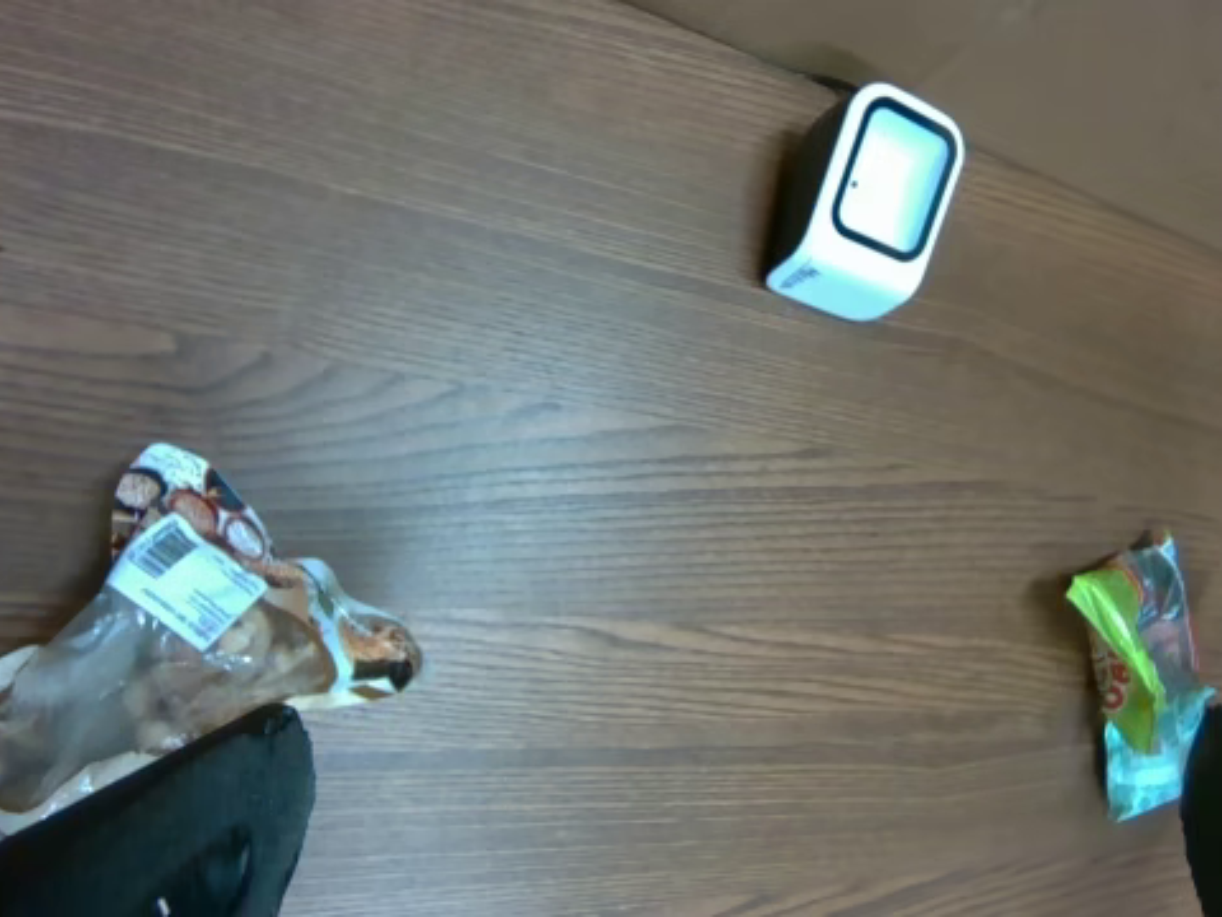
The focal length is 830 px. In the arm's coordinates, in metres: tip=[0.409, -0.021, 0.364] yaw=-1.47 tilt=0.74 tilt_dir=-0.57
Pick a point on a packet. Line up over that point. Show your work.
Packet: pixel (217, 632)
Spot straight below the gripper: (369, 587)
Offset right in the picture ≈ -0.063 m
Offset up in the picture ≈ -0.014 m
Picture right, in the arm's axes = (cos(yaw), sin(yaw)) = (cos(-1.47), sin(-1.47)) = (0.101, -0.995)
Picture up, in the arm's axes = (-sin(yaw), cos(yaw)) = (0.995, 0.101)
Move = offset right * picture right + offset up * picture up = -0.063 * (0.101, -0.995) + (-0.014) * (0.995, 0.101) = (-0.020, 0.061) m
Goal = tip + move = (0.409, -0.021) + (-0.020, 0.061) = (0.389, 0.040) m
Length of the move = sqrt((-0.020)^2 + 0.061^2) = 0.064 m
Lined up before the move (within 0.02 m)? 0.064 >= 0.02, so no
